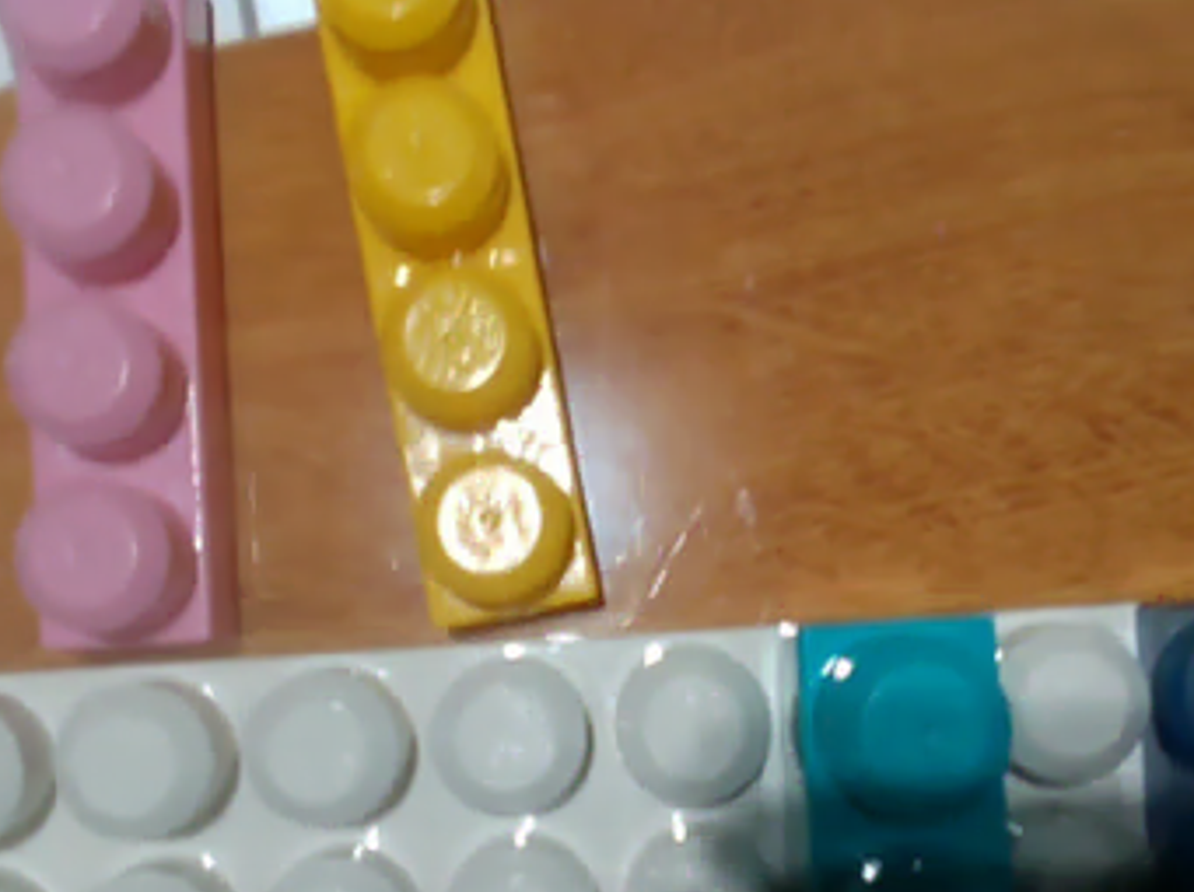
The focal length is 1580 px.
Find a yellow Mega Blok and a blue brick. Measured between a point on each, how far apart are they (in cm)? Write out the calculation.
Yellow Mega Blok: pixel (442, 225), depth ≈ 27.3 cm
Blue brick: pixel (905, 708), depth ≈ 22.9 cm
Gap across the image ≈ 10.8 cm
Depth gap = 27.3 - 22.9 = 4.4 cm
Total distance = √(gap across the image² + depth gap²) = √(10.8² + 4.4²) = 11.7 cm
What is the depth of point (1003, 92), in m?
0.308
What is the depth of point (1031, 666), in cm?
26.6
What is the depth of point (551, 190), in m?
0.308
